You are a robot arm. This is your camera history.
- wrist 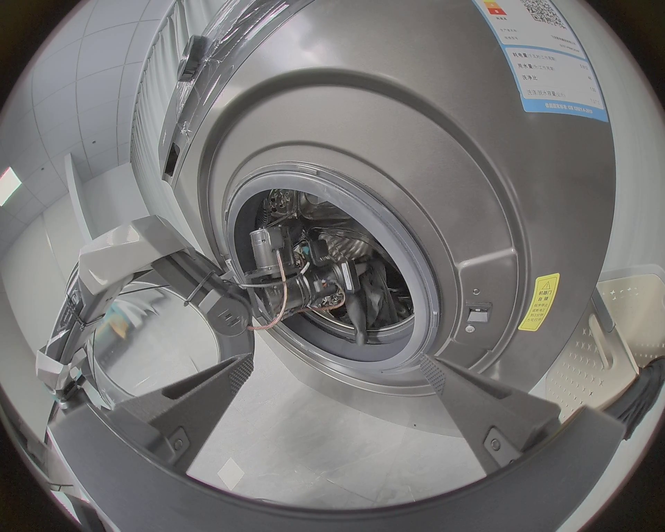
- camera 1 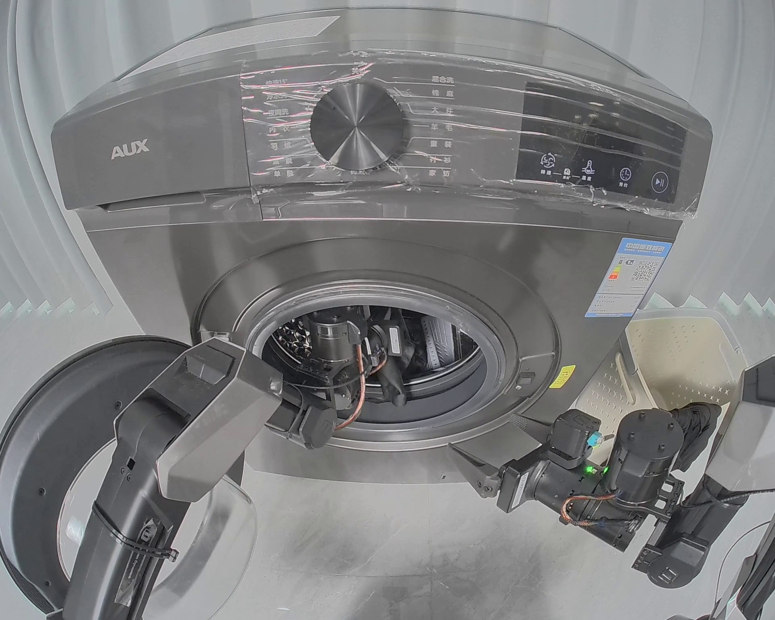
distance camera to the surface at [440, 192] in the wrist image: 3.8 inches
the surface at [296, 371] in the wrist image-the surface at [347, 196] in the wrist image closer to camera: the surface at [347, 196] in the wrist image
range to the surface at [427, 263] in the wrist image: 5.0 inches
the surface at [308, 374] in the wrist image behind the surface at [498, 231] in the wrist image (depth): 14.6 inches
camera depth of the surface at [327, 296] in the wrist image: 10.6 inches
